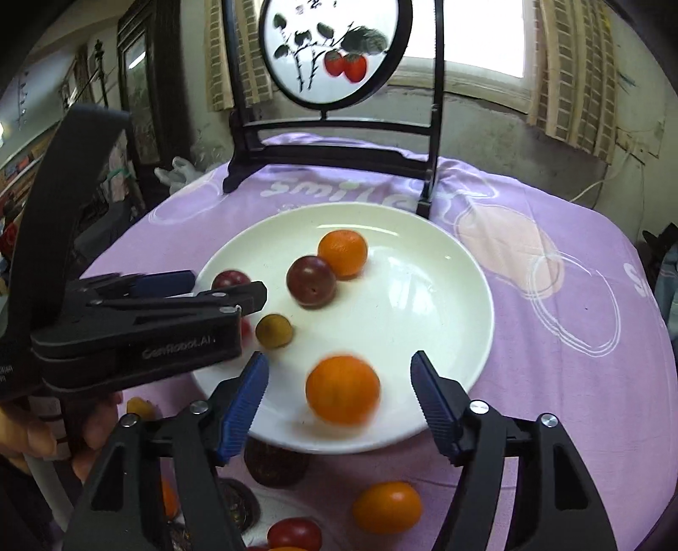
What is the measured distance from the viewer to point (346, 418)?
13.1 centimetres

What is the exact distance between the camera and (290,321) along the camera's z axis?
215 mm

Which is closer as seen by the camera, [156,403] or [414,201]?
[156,403]

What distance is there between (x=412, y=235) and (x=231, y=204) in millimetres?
281

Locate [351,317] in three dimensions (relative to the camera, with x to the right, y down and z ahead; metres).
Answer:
(0.009, 0.024, 0.214)

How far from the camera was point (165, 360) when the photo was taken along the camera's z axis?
7.3 centimetres

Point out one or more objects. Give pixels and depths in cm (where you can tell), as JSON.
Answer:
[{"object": "dark red plum", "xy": [312, 287], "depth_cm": 20.4}, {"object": "red tomato", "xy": [295, 534]}, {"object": "round painted screen", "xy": [335, 47]}, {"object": "blurred orange mandarin", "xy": [342, 390], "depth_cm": 13.0}, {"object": "shallow white ceramic plate", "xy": [445, 271], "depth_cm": 22.9}, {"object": "oval orange fruit", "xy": [387, 507], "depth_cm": 10.0}]

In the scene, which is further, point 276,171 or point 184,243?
point 276,171

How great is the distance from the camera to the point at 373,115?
2.737 feet

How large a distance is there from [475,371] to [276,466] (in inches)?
5.20

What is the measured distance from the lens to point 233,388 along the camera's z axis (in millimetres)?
86

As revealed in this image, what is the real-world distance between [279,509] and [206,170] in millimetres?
1423

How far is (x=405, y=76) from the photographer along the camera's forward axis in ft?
2.232

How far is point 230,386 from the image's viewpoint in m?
0.087

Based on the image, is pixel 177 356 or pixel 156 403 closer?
pixel 177 356

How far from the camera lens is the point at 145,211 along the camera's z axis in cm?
143.9

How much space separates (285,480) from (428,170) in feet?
1.173

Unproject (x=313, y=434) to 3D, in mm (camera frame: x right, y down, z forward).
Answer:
(-15, 85, 136)
